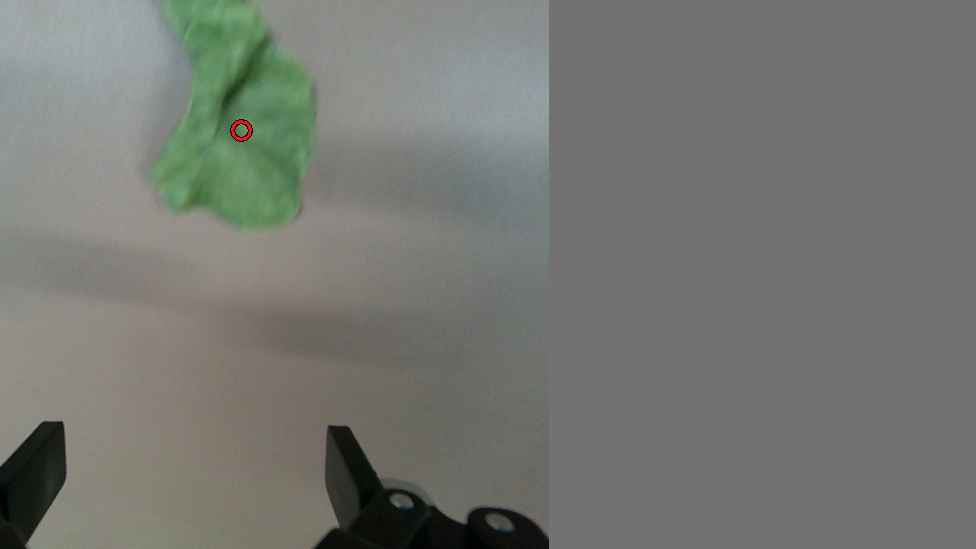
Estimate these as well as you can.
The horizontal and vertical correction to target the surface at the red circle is 0.019 meters right and 0.131 meters up.
